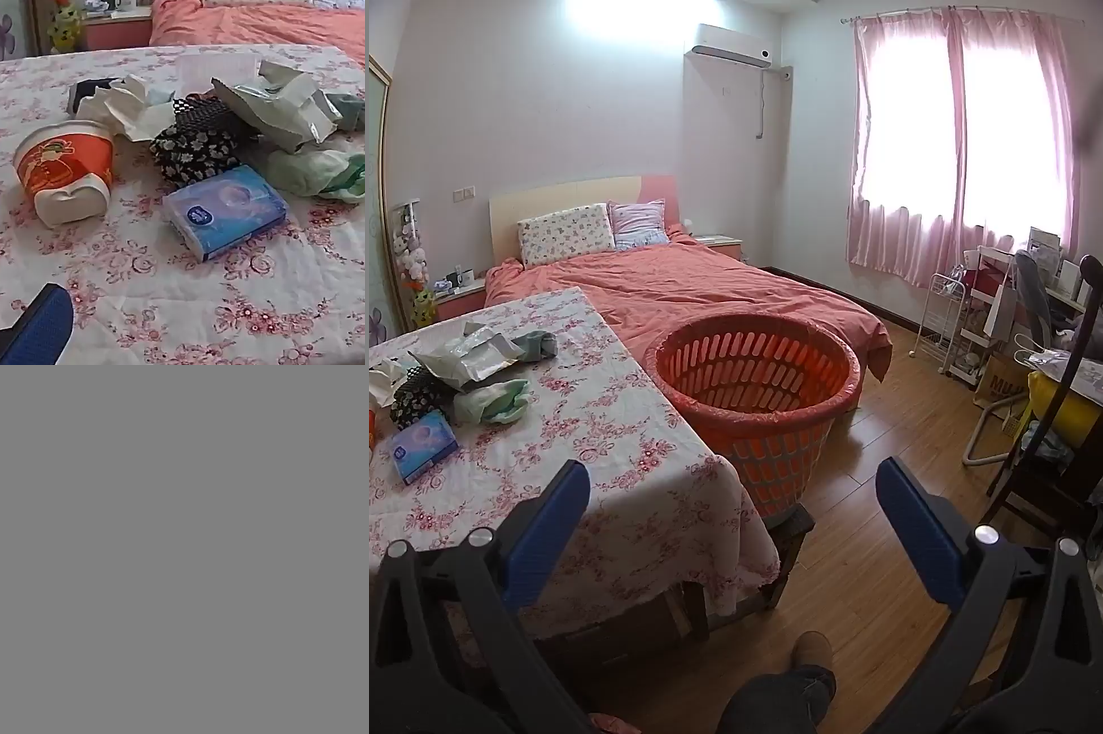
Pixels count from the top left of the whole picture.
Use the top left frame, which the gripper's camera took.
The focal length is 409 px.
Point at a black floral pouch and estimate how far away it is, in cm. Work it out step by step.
Position in the image: (194, 146)
Endpoints: (151, 155), (237, 116)
Size in the image = sqrt((237 - 151)**2 + (155 - 116)**2) = 94 px
Real size ~ 7.8 cm
Distance from the camera = focal length * real size / size in the image = 409 * 7.8 / 94 = 33.9 cm
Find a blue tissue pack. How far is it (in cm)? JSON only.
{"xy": [224, 210], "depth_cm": 27.5}
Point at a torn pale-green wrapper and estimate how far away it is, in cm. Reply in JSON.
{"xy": [283, 109], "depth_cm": 31.4}
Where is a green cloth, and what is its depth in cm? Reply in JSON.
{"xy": [324, 173], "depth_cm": 30.8}
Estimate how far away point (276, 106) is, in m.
0.313
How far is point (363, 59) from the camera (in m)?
1.555
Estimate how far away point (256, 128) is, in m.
0.349
